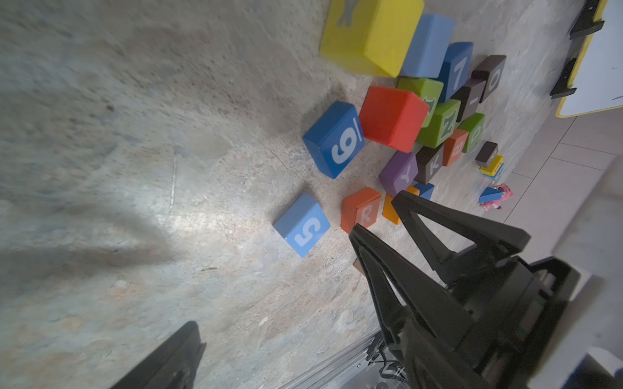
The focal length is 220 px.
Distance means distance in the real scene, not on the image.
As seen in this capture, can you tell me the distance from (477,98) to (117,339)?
32.2cm

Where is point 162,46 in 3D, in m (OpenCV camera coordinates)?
(-0.046, -0.050, 0.072)

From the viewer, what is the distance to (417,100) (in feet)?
0.414

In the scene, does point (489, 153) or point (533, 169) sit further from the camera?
point (533, 169)

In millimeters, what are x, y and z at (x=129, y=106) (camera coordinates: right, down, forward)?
(-59, -32, 74)

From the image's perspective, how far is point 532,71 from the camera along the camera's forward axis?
31.3 cm

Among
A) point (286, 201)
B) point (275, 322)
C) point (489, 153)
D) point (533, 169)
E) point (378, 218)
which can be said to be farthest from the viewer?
point (533, 169)

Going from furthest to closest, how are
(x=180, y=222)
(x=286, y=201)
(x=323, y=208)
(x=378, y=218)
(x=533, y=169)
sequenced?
1. (x=533, y=169)
2. (x=378, y=218)
3. (x=323, y=208)
4. (x=286, y=201)
5. (x=180, y=222)

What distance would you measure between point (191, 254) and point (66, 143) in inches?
2.54

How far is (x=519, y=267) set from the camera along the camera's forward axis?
0.116 m

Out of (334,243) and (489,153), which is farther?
(489,153)

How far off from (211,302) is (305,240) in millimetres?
69

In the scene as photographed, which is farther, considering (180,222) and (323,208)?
(323,208)

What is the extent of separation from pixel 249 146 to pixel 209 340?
0.423 ft

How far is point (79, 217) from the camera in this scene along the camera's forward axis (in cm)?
7.9

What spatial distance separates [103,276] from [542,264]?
0.220 metres

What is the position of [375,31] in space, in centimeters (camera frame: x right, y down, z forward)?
(2.9, -6.5, 8.6)

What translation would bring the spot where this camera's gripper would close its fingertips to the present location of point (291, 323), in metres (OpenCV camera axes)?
(-0.011, 0.058, 0.117)

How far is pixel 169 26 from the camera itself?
0.071 m

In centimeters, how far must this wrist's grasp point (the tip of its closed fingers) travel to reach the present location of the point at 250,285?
6.7

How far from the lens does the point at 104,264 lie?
9.1cm

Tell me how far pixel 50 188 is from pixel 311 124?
0.109m

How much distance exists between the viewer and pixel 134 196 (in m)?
0.087

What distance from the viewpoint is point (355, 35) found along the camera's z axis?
0.090m

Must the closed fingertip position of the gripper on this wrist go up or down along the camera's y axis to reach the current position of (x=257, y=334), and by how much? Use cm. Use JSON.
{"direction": "down", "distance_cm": 5.2}

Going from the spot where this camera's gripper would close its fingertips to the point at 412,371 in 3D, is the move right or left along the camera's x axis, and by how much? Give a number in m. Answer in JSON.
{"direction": "right", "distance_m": 0.043}

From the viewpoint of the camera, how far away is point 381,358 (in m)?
0.533
